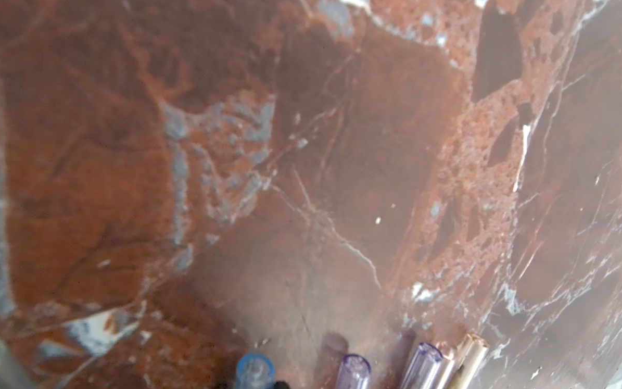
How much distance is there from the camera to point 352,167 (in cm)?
9.4

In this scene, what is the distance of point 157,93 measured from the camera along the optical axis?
0.057 metres

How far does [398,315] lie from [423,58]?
84mm

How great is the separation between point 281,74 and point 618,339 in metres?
0.575

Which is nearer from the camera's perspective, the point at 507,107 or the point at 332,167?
the point at 332,167

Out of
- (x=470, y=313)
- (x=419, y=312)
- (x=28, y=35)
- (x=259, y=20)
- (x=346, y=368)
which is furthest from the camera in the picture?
(x=470, y=313)

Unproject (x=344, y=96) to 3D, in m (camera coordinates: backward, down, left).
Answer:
(-0.084, -0.021, -0.007)

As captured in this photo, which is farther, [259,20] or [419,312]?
[419,312]

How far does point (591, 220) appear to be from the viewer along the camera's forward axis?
0.774 feet

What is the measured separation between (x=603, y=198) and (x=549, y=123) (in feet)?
0.363

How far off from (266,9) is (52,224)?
2.04 inches

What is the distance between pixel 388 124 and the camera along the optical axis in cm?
9.6

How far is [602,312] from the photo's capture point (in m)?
0.362

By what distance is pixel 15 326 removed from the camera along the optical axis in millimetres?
53

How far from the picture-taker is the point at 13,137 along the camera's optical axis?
0.045 meters

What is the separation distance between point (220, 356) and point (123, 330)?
0.092 feet

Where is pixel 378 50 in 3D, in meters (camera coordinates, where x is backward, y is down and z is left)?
(-0.086, -0.031, -0.015)

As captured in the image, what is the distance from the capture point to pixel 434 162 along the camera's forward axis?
0.116m

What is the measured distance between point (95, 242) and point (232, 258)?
0.030 meters

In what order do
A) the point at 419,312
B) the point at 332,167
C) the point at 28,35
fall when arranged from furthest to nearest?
1. the point at 419,312
2. the point at 332,167
3. the point at 28,35

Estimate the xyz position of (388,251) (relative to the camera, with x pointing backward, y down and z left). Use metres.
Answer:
(-0.117, 0.017, -0.023)

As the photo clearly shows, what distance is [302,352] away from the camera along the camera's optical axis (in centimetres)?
10.7

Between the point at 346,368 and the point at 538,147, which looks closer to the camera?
the point at 346,368
